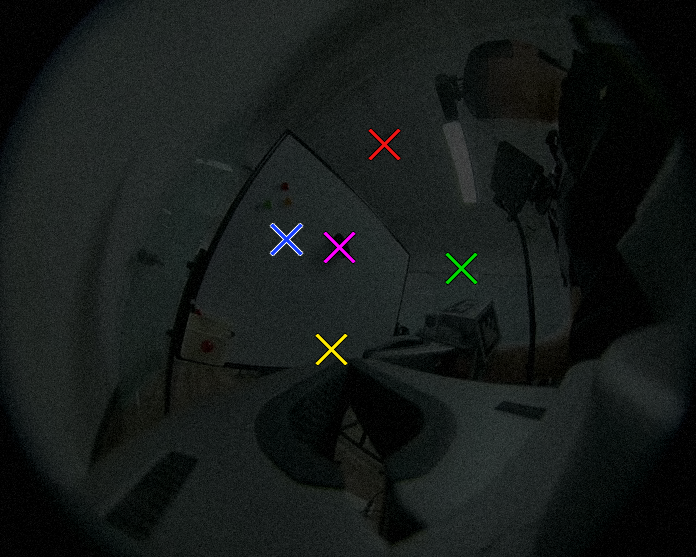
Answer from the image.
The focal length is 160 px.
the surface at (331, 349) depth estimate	72 cm
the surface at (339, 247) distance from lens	70 cm
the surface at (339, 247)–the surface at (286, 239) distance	24 cm
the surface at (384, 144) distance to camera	213 cm
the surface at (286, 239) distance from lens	56 cm
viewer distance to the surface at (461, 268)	291 cm
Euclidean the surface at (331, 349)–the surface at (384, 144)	288 cm
